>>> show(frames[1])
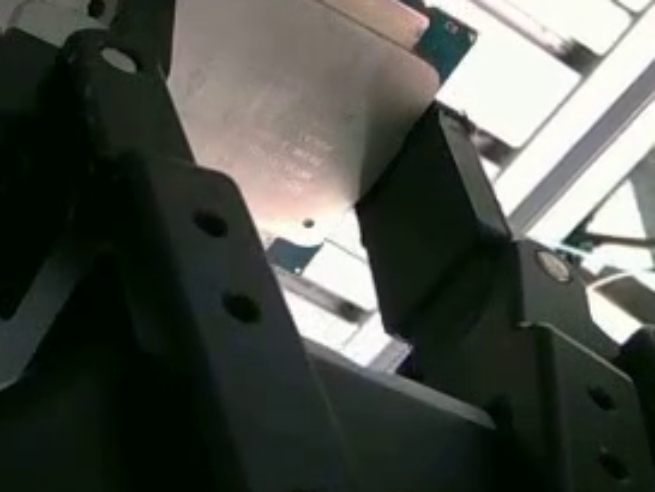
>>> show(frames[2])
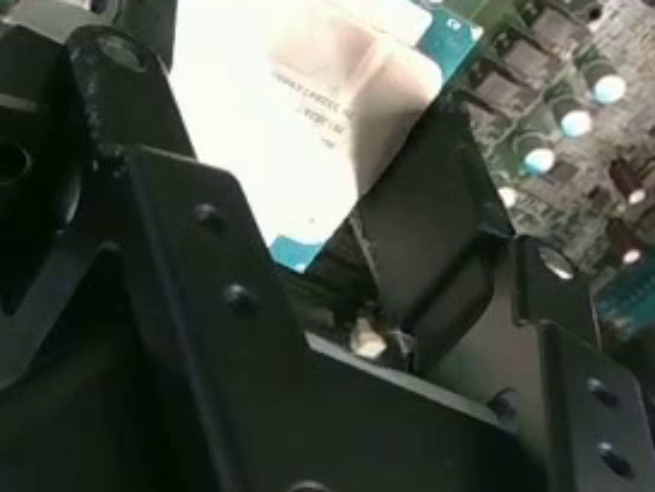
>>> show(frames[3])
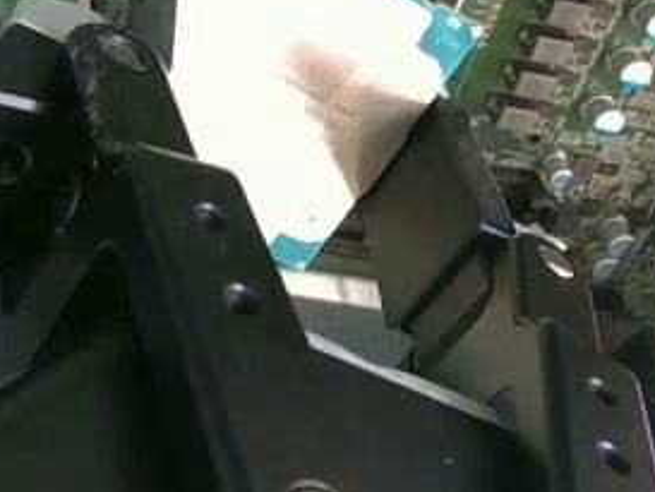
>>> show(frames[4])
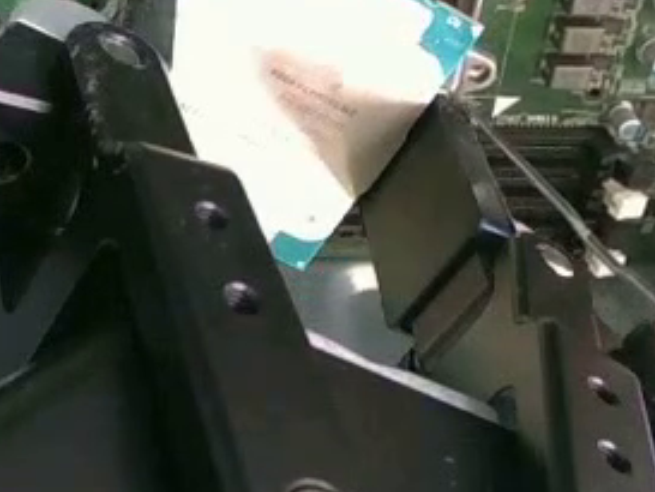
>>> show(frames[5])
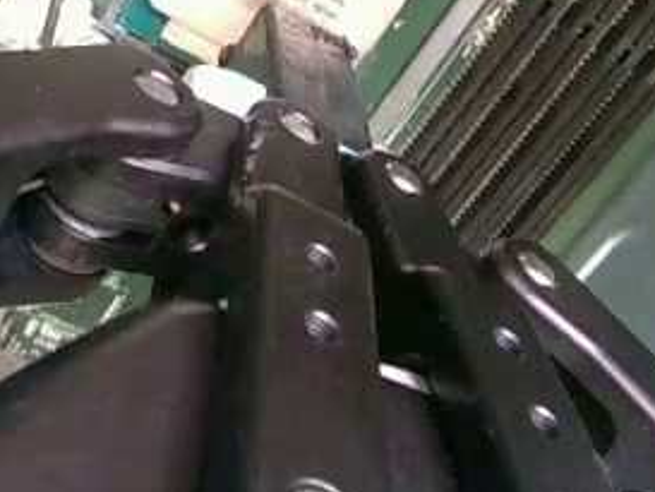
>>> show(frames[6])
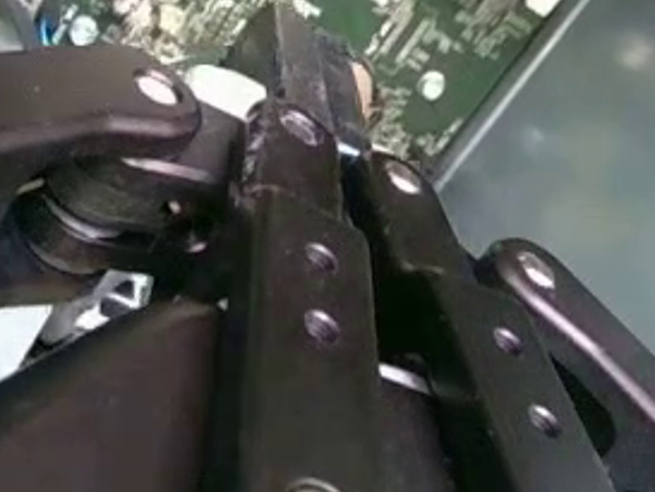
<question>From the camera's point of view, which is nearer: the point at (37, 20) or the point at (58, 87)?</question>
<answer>The point at (58, 87)</answer>
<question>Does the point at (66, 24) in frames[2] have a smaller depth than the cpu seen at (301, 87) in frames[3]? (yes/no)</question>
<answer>Yes</answer>
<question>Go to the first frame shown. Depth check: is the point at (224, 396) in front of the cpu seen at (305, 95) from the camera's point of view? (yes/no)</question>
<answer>Yes</answer>
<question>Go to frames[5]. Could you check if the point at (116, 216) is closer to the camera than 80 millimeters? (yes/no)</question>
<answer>No</answer>
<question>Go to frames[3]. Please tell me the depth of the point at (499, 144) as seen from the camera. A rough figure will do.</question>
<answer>264 millimeters</answer>
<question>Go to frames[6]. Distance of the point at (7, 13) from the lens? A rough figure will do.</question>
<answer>232 millimeters</answer>
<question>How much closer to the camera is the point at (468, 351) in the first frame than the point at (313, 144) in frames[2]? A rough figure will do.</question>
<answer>32 millimeters</answer>
